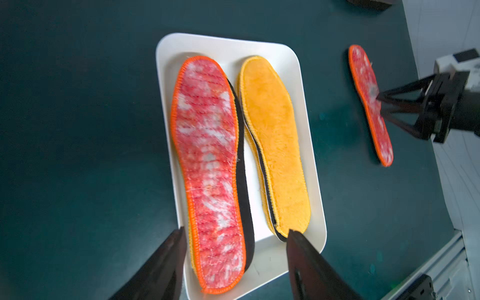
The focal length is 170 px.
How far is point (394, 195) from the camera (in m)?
0.35
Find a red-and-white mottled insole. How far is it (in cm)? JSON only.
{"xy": [360, 67], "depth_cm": 33.1}
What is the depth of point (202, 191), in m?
0.17
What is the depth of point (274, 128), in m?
0.22
